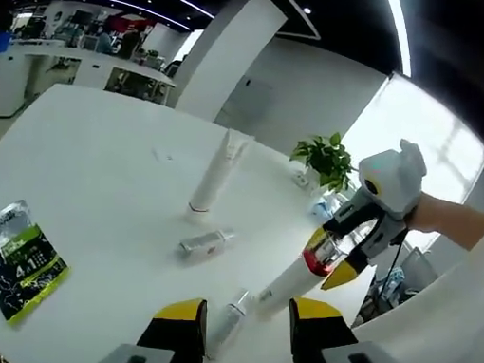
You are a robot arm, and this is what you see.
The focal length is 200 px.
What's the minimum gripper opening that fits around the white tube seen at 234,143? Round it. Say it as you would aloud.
four centimetres
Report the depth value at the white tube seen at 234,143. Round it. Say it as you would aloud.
twenty-nine centimetres
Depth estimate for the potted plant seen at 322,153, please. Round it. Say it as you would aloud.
one hundred centimetres
